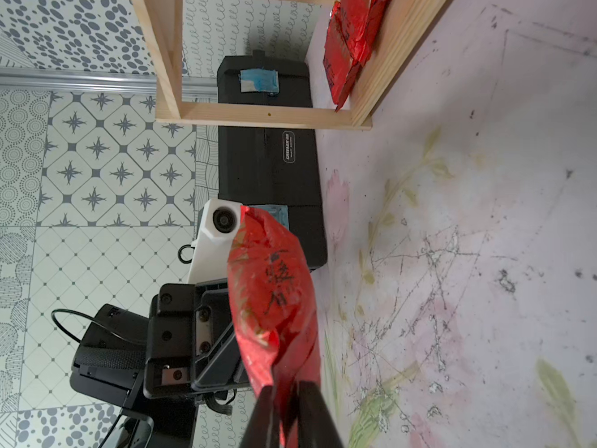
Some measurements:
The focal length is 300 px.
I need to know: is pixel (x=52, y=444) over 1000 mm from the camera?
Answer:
No.
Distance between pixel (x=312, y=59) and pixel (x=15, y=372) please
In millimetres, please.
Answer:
835 mm.
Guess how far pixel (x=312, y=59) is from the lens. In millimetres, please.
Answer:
590 mm.
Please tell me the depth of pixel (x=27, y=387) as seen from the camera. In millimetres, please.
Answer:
583 mm.
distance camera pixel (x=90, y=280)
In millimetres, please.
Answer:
639 mm.
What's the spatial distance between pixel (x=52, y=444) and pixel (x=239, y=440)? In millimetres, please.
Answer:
373 mm.
